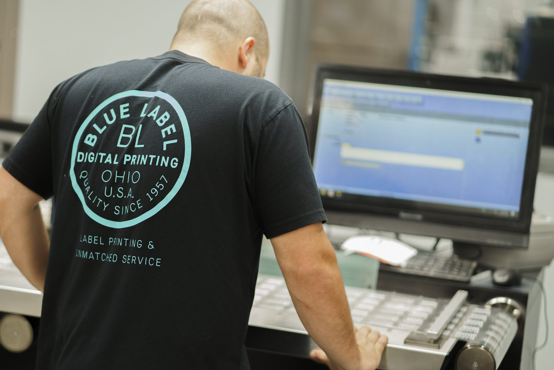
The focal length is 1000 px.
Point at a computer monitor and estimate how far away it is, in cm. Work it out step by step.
Pixel: (426, 153)
Opposite edges: (309, 130), (536, 172)
Size in pixels = sqrt((536 - 309)^2 + (172 - 130)^2) = 231 px
Real size ≈ 53.1 cm
Distance = focal length * real size / size in pixels = 1000 * 53.1 / 231 = 229.9 cm
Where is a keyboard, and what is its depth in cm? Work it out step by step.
Pixel: (435, 268)
Opposite edges: (380, 265), (475, 268)
Size in pixels = sqrt((475 - 380)^2 + (268 - 265)^2) = 95 px
Real size ≈ 21.3 cm
Distance = focal length * real size / size in pixels = 1000 * 21.3 / 95 = 224.2 cm
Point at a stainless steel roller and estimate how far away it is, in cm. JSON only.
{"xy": [487, 339], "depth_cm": 183.7}
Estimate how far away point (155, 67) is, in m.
1.754
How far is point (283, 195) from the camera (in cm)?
167.4
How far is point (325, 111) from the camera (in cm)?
235.1
